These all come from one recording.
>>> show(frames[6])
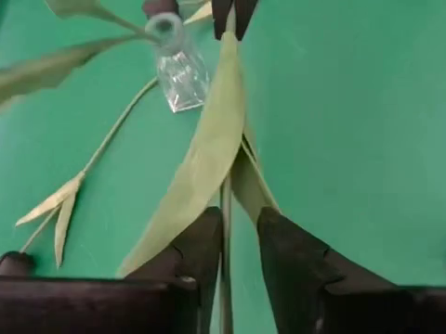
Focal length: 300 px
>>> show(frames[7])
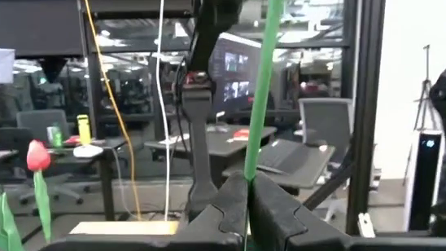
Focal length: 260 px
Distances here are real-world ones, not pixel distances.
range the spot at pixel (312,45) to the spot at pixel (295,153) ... 103.6 in
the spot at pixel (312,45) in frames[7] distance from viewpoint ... 132.0 in
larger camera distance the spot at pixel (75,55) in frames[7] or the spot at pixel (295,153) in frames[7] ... the spot at pixel (75,55) in frames[7]
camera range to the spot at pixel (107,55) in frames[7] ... 120.8 in
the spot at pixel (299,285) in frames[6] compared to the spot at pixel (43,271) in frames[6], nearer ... the spot at pixel (299,285) in frames[6]
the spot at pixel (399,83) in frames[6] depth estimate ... 13.7 in
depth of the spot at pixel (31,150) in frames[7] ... 16.1 in
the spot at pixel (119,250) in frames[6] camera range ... 13.0 in
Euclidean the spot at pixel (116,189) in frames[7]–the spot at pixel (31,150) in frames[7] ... 93.6 in
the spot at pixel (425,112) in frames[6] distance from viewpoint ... 13.3 in
